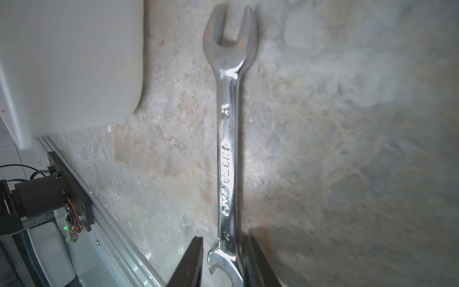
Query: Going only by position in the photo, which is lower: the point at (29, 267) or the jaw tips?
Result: the point at (29, 267)
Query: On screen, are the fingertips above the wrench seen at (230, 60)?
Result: no
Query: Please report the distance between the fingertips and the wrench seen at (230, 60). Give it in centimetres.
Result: 9.1
